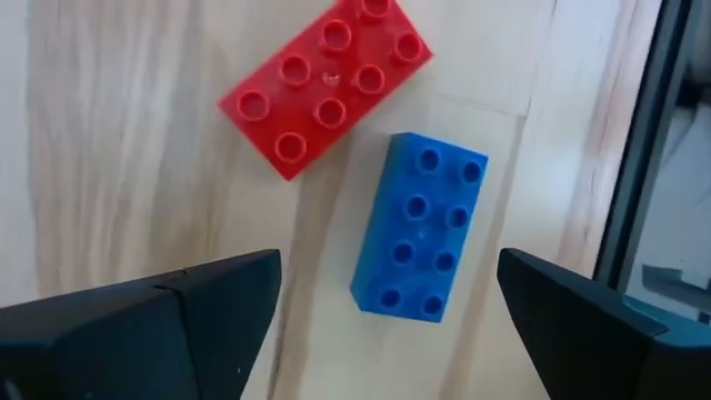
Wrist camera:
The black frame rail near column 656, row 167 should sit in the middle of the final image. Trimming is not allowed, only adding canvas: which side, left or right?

right

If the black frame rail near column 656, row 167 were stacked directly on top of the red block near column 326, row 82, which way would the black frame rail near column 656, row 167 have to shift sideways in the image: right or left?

left

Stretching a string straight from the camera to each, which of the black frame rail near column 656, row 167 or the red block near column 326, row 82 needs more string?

the black frame rail

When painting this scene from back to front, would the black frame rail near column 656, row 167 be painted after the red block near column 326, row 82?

no

